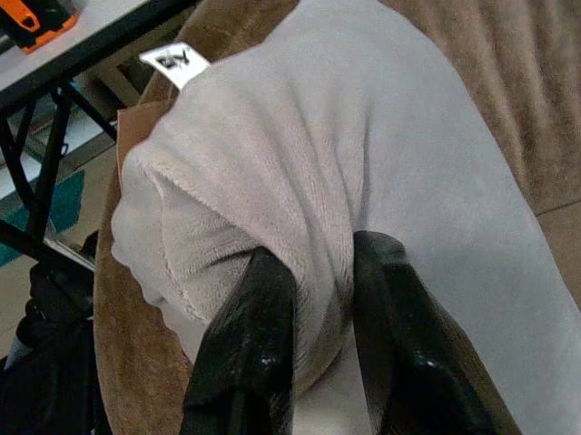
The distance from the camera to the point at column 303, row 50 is 12.1 cm.
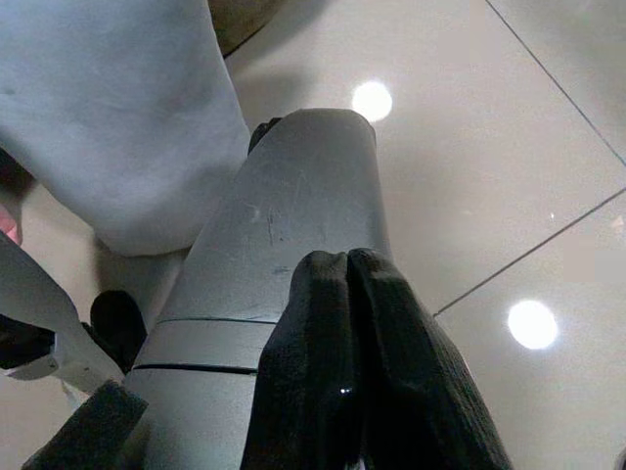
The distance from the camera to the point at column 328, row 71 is 63.4 cm.
